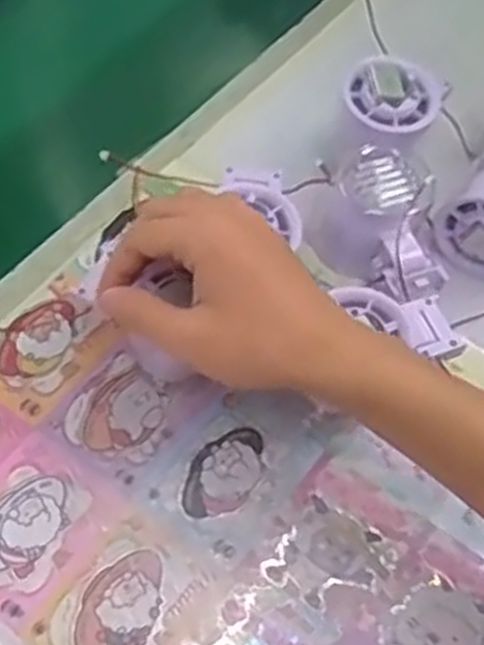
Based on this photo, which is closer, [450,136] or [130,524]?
[130,524]

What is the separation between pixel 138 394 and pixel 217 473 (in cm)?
6.3

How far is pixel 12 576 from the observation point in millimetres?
394

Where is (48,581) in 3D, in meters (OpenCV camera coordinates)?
(-0.098, 0.131, 0.396)

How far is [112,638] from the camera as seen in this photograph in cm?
38.6

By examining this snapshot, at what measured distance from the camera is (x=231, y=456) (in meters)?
0.448

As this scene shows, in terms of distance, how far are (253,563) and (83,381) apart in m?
0.139

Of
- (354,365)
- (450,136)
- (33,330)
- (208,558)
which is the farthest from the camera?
(450,136)

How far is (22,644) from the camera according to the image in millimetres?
378

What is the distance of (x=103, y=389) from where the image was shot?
45.8 cm

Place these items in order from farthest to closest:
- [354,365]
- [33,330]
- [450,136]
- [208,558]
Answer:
[450,136], [33,330], [208,558], [354,365]

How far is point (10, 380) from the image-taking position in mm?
450

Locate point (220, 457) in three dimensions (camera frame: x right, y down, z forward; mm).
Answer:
(-12, 74, 447)

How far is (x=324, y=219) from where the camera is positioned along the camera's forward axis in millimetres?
525

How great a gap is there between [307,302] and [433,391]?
0.068 meters

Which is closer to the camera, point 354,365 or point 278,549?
point 354,365

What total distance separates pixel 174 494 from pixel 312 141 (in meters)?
0.253

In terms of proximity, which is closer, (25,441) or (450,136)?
(25,441)

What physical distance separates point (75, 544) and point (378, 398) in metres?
0.168

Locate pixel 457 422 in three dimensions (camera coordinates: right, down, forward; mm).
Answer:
(91, 45, 366)

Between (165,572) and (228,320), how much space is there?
13.4 cm

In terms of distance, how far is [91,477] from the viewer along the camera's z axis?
0.429 meters

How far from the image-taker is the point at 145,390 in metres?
0.461
